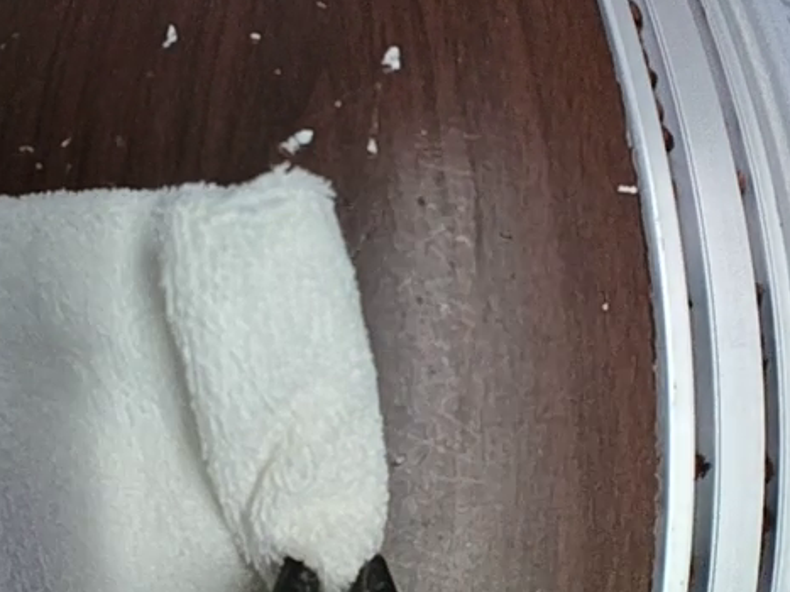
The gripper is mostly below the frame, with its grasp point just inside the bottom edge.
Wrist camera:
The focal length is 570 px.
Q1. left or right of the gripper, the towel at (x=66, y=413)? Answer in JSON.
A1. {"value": "left"}

